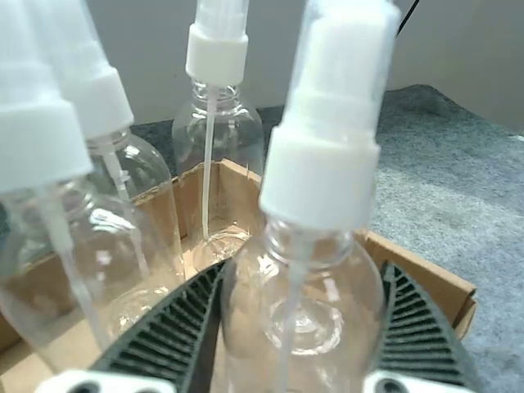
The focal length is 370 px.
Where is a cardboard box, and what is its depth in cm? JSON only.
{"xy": [452, 292], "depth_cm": 15.7}
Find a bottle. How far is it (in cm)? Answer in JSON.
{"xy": [217, 128], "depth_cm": 15.6}
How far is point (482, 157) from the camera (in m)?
0.326
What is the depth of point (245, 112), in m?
0.160
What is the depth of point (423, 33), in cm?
42.7
